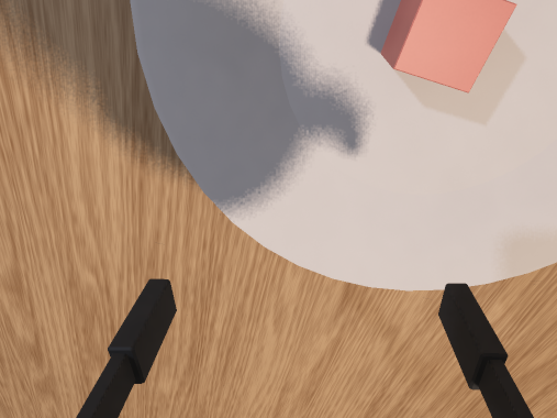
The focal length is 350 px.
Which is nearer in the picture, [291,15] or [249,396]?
[291,15]

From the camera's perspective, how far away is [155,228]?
0.726 feet

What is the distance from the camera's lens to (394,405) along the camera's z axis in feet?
1.034

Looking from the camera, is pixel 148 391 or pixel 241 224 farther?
pixel 148 391

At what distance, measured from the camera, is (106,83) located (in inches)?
6.77

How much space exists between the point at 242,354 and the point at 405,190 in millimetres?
191

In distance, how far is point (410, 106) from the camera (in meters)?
0.159

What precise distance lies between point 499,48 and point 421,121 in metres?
0.043

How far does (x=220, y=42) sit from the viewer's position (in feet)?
0.474

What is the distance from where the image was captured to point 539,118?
0.509 ft

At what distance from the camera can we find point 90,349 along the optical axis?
301 mm

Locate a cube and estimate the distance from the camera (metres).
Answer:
(445, 31), 0.113 metres

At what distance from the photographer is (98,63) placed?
0.548ft

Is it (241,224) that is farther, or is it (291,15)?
(241,224)

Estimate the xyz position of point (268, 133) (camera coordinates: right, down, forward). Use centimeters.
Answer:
(-0.4, -3.7, 16.9)

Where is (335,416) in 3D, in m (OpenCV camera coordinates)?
(0.055, 0.194, 0.333)

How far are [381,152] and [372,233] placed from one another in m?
0.047

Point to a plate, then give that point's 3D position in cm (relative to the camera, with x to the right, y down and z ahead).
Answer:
[382,139], at (5.3, -3.5, 16.9)
